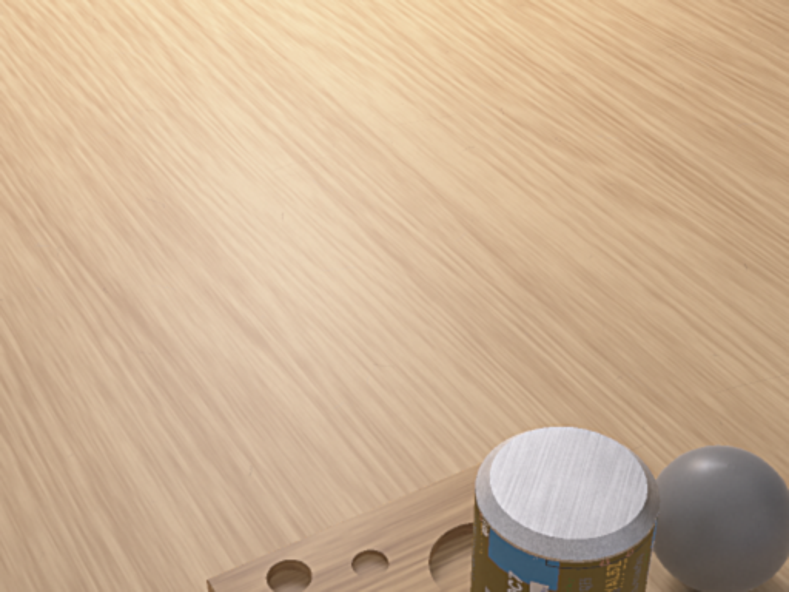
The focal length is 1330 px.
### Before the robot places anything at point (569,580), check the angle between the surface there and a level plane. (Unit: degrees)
90 deg

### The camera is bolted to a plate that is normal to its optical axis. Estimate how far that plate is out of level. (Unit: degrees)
53 deg

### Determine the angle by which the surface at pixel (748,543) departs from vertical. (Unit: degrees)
28 deg

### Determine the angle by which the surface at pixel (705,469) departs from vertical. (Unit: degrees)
69 deg

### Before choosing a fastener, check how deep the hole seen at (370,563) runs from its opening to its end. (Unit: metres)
0.003 m

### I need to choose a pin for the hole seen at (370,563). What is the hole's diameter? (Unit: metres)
0.015 m

